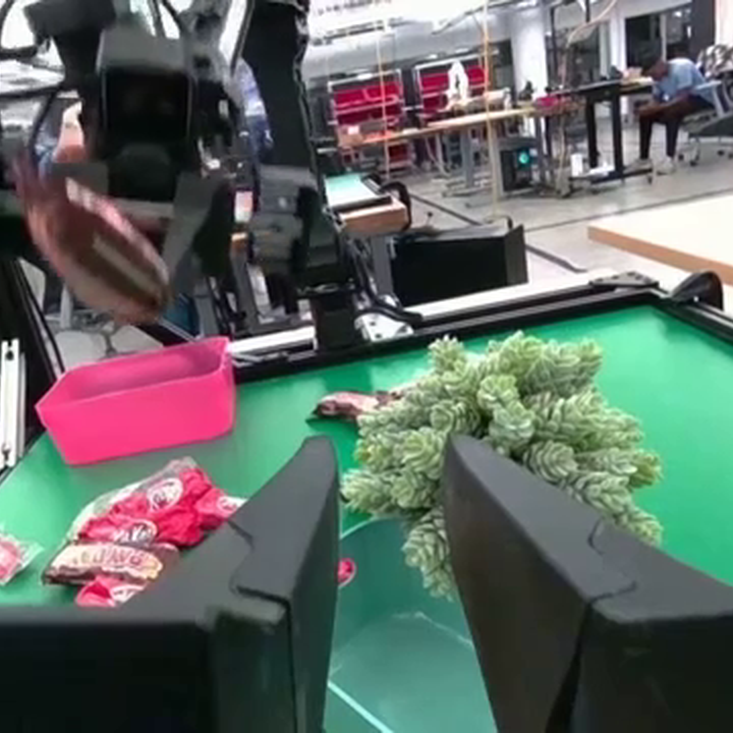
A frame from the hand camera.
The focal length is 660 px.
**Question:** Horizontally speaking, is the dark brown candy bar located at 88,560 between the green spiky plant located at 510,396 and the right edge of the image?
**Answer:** no

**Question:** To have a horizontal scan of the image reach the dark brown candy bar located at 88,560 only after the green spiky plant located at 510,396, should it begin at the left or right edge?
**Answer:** right

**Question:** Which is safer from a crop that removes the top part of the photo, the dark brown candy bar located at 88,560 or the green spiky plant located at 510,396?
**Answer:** the dark brown candy bar

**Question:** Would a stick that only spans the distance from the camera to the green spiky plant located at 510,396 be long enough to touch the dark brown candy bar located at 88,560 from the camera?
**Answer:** no

